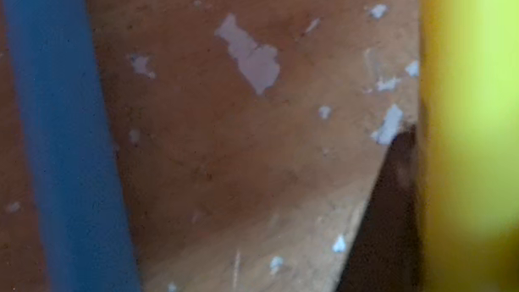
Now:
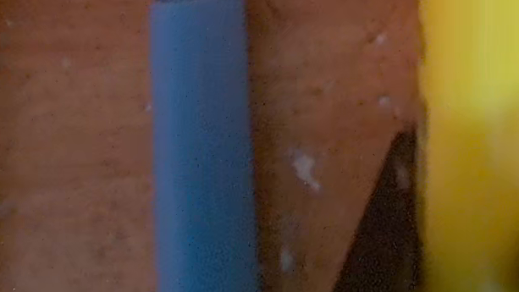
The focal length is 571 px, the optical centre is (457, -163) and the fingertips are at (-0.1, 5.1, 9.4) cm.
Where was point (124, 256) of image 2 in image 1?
out of view
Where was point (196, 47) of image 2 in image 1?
out of view
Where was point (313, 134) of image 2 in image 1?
[145, 39]
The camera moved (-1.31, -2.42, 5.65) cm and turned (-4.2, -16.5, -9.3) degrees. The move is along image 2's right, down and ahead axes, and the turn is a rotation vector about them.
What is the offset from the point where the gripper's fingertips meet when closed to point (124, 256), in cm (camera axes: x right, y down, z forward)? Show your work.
Match in image 1: out of view, so can't triangulate
Estimated depth ≈ 10.1 cm
Right of the camera ≈ -5.9 cm
Down from the camera ≈ 7.0 cm
From the fingertips = (right, down, depth) − fingertips = (-5.9, 7.0, 10.1) − (-0.1, 5.1, 9.4) = (-5.8, 1.9, 0.7) cm
Is that point where the fingertips would close? no
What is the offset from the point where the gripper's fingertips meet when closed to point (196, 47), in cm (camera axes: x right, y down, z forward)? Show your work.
Match in image 1: out of view, so can't triangulate
Estimated depth ≈ 9.3 cm
Right of the camera ≈ -4.3 cm
Down from the camera ≈ 3.2 cm
From the fingertips = (right, down, depth) − fingertips = (-4.3, 3.2, 9.3) − (-0.1, 5.1, 9.4) = (-4.2, -1.9, -0.1) cm
Is that point where the fingertips would close? maybe
